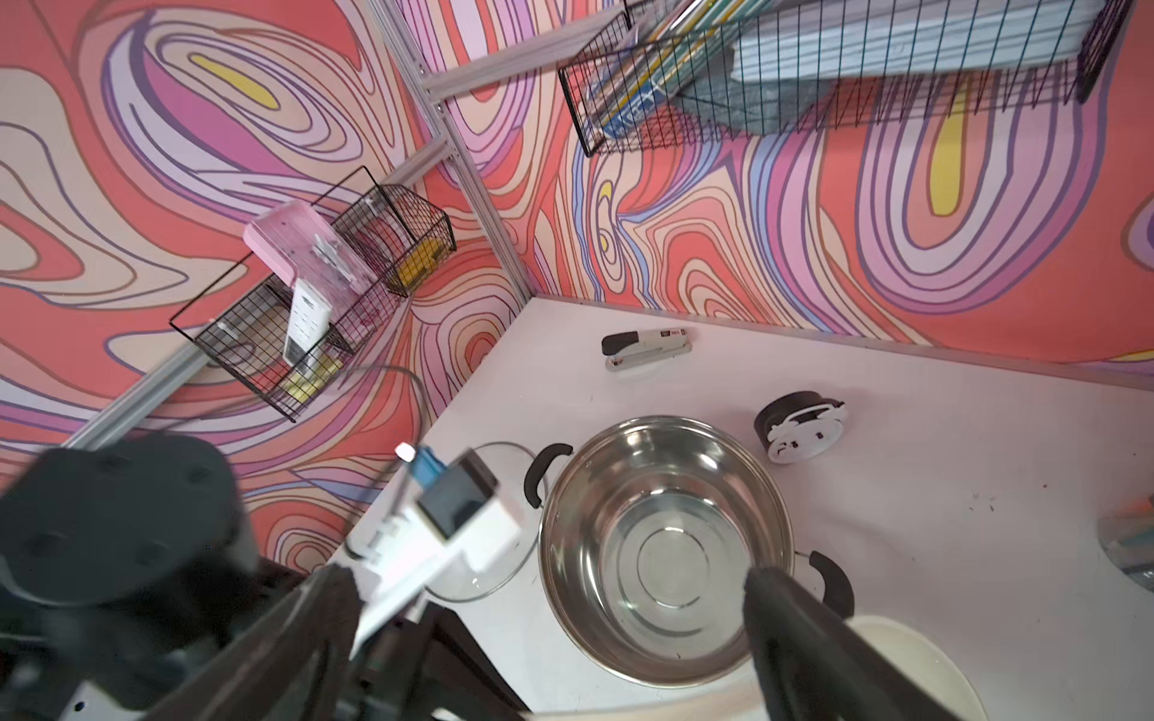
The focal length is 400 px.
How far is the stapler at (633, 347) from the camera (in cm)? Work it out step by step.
Physical size ≈ 14.6 cm
Edge pixels: (604, 355), (688, 335)
Size in the image = sqrt((688 - 604)^2 + (355 - 335)^2) = 86 px
Depth = focal length * physical size / size in the image = 400 * 14.6 / 86 = 67.9 cm
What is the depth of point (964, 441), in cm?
47.0
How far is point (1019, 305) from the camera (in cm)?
48.4
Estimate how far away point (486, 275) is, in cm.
93.6
